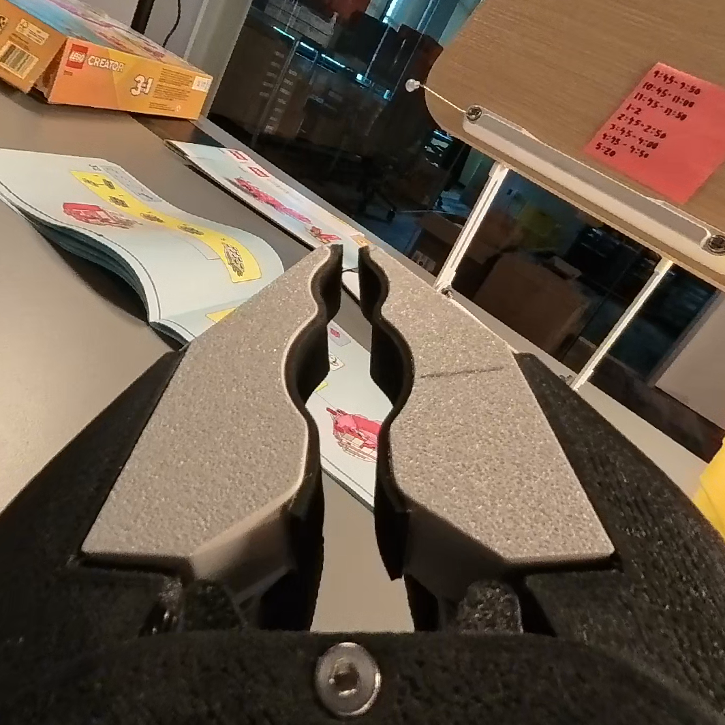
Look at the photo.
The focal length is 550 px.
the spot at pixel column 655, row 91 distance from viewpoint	36.5cm.
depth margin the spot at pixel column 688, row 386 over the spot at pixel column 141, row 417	361.9cm.
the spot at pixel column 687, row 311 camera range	377.2cm.
